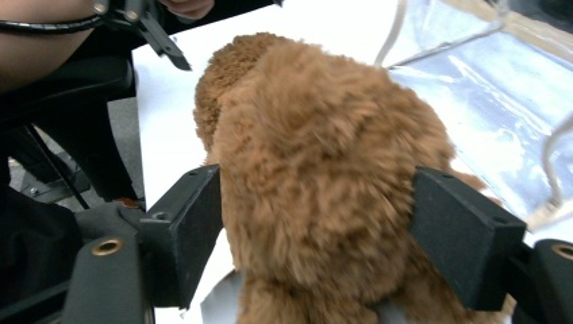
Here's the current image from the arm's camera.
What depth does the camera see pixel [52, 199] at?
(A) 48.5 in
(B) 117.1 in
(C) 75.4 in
A
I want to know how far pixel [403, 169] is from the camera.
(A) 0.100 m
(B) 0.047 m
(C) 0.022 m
A
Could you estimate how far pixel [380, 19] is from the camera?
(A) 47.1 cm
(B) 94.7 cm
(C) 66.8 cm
A
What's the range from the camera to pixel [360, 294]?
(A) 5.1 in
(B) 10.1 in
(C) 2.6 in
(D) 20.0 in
A
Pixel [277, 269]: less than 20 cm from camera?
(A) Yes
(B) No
A
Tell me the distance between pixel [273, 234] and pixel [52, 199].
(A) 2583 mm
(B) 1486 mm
B
